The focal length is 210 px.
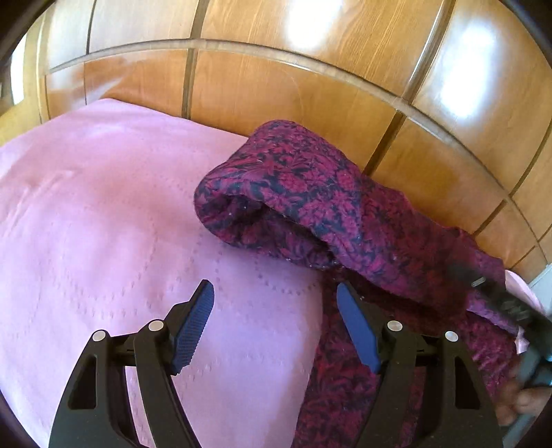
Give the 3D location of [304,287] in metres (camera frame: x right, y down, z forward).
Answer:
(0.023, 0.050, 0.185)

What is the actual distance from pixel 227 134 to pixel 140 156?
6.29 inches

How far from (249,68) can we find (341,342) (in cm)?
41.0

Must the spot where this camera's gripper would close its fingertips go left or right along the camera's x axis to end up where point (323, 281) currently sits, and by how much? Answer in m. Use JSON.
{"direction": "right", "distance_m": 0.042}

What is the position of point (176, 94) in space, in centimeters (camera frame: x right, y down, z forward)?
(-20.2, -26.8, 32.4)

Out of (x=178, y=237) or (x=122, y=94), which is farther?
(x=122, y=94)

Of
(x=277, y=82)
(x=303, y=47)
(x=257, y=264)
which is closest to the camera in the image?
(x=257, y=264)

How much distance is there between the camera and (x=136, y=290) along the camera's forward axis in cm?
14.0

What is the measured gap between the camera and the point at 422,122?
29.5 cm

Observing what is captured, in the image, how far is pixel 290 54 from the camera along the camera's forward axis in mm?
267

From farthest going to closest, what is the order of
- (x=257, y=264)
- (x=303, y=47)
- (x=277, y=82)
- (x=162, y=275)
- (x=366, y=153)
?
(x=366, y=153)
(x=277, y=82)
(x=303, y=47)
(x=257, y=264)
(x=162, y=275)

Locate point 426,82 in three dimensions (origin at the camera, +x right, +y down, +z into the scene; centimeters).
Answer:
(26.0, -26.2, 23.8)

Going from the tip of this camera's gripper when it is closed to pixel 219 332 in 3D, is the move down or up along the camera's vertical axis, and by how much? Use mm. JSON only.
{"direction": "down", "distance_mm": 40}

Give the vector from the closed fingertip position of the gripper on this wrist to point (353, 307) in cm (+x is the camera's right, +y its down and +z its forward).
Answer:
(3.6, 0.2, -3.8)

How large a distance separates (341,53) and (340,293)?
36.2cm

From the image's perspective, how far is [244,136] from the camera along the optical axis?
0.36 m

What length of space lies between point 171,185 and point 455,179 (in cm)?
54.0

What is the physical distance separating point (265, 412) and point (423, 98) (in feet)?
1.57

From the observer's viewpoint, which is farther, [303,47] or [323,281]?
[303,47]

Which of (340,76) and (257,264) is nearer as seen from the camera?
(257,264)

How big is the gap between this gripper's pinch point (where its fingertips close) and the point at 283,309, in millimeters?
47

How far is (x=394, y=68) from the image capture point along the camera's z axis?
0.795 ft

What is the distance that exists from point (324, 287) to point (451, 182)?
419 mm

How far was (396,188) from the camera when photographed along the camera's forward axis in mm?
407

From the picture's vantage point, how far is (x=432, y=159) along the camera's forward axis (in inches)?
13.31

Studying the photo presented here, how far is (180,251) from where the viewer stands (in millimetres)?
175

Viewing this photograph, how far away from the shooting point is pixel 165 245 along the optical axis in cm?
17.4
